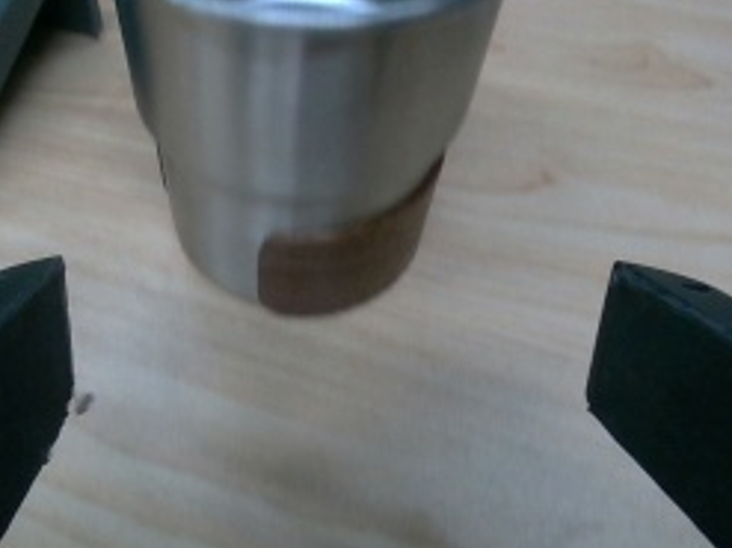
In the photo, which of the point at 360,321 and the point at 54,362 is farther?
the point at 360,321

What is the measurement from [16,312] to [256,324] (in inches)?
3.38

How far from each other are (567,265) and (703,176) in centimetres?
5.8

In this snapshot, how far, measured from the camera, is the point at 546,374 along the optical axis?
0.15m

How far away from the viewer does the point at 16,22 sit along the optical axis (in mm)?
167

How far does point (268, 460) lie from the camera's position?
134 millimetres

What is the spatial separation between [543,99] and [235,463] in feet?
0.49

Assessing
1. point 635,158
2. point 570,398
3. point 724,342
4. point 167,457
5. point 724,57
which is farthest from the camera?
point 724,57

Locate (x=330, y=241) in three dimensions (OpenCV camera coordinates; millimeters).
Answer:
(-8, -7, 133)

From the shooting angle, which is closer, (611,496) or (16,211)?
(611,496)

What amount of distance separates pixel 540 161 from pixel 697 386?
129 mm

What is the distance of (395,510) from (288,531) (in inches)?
0.86

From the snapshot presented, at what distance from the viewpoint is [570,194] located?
0.19 metres

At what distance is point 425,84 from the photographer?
10.5 cm

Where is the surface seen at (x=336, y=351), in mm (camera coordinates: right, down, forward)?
(-7, 18, 152)

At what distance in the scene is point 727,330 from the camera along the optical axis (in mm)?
75

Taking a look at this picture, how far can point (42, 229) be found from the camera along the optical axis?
16.1 centimetres

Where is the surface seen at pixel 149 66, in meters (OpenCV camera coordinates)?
(-0.037, -0.035, 0.105)

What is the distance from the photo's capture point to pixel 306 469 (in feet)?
0.44

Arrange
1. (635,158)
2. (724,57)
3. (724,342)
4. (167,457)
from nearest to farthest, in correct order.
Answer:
(724,342), (167,457), (635,158), (724,57)

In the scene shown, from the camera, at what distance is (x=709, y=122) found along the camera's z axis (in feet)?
0.71

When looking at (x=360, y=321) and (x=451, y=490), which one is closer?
(x=451, y=490)
